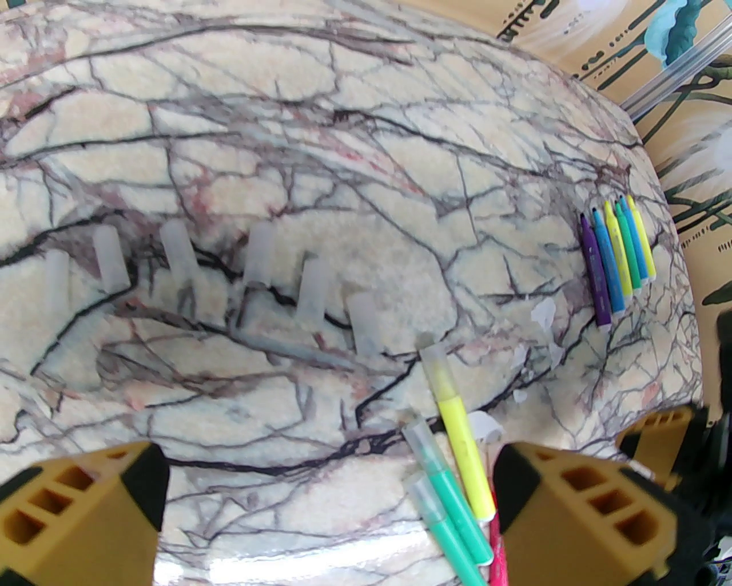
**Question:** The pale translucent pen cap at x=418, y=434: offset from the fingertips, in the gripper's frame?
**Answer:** right 59 millimeters; down 91 millimeters; forward 80 millimeters

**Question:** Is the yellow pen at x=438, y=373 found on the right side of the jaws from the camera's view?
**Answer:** yes

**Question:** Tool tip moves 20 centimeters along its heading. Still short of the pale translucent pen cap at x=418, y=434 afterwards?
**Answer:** no

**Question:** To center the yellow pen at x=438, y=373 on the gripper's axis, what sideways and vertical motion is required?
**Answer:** right 74 millimeters; down 67 millimeters

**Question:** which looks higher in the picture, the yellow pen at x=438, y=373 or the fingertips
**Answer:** the yellow pen at x=438, y=373

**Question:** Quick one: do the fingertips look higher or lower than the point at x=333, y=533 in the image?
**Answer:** higher

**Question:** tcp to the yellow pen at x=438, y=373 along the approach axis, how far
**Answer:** 106 millimeters

